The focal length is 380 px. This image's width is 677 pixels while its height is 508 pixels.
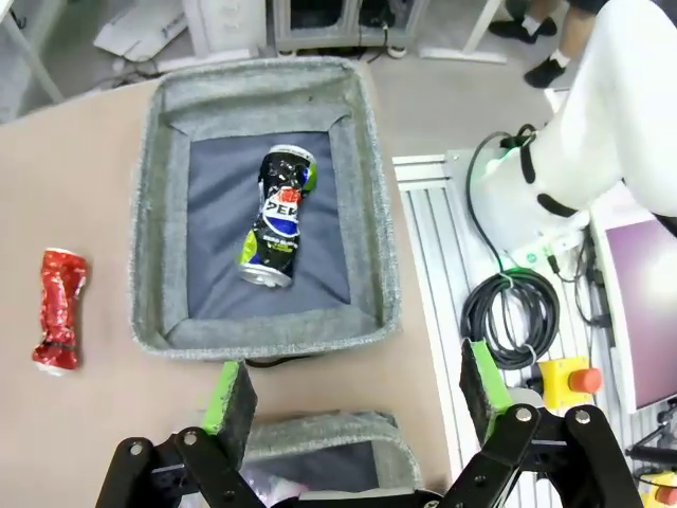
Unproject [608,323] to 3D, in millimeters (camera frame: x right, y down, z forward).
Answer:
(468, 110, 543)

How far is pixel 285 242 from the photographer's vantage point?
0.341 m

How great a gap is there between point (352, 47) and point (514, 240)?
4.324 ft

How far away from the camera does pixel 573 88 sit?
0.325 meters

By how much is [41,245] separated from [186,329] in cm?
22.3

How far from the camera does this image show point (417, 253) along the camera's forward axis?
55.4cm

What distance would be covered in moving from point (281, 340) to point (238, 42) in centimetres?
141.4

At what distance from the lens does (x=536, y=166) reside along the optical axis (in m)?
0.413

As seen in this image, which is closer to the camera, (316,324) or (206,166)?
(316,324)

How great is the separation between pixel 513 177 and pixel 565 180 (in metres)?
0.090

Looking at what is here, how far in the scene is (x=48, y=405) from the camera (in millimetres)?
311

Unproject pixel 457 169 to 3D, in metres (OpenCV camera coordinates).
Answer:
(0.192, -0.145, 0.588)

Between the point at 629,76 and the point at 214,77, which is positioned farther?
the point at 214,77

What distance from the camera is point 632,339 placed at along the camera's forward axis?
48.9 centimetres

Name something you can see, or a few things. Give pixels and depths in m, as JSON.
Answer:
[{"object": "bench", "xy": [75, 168], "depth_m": 0.389}, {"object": "red can", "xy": [59, 310], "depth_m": 0.307}]

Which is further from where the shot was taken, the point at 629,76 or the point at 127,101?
the point at 127,101

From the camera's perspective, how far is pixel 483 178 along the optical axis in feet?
1.816

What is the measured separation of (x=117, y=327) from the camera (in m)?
0.347
